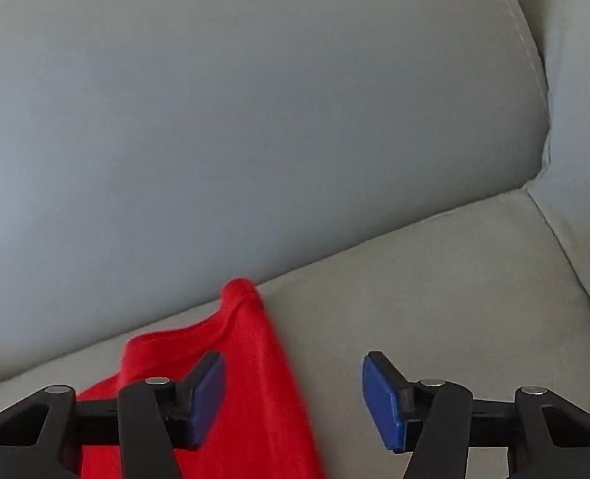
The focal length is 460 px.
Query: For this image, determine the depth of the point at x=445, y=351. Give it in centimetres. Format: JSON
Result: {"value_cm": 16.0}
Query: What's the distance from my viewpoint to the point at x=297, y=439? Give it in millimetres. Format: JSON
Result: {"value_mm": 158}
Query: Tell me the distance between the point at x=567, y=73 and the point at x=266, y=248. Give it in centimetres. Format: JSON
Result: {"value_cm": 16.6}
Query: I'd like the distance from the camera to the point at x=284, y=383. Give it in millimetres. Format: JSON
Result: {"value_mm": 177}
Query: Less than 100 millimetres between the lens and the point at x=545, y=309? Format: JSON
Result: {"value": false}
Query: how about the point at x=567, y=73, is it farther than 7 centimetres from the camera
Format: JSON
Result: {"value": true}
